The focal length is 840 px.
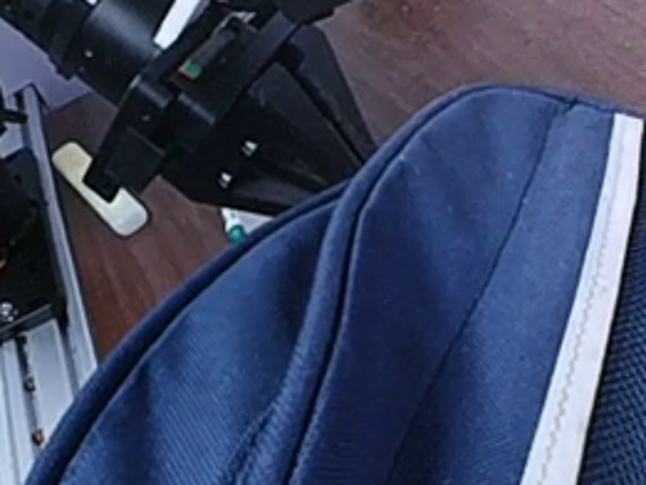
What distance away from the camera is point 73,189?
589 mm

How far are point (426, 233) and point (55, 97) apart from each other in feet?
2.037

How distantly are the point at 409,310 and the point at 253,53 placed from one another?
134 mm

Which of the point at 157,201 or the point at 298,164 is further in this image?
the point at 157,201

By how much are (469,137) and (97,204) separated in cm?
39.3

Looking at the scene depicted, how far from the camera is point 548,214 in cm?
19.3

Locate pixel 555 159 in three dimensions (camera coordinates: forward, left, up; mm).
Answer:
(207, -59, 21)

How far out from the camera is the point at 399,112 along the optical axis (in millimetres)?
538

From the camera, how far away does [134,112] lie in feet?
0.838

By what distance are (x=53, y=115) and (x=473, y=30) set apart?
1.160ft

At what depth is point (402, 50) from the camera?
1.930 ft

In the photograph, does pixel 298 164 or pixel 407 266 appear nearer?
pixel 407 266

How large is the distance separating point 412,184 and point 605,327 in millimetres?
53

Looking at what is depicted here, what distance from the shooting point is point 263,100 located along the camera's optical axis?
0.270 meters

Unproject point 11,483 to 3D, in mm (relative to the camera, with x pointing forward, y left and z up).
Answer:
(409, 162, -128)

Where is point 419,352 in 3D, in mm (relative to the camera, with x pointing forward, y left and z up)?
(158, -18, -21)

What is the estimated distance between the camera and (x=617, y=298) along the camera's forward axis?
0.177 metres

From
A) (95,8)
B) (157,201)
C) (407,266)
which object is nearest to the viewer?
(407,266)

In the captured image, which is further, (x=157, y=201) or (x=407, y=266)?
(x=157, y=201)

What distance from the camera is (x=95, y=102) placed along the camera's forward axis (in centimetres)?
66.8

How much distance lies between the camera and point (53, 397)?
0.450 metres

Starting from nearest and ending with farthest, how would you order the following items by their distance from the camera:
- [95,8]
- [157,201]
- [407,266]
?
[407,266]
[95,8]
[157,201]

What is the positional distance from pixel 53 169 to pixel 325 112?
1.259ft
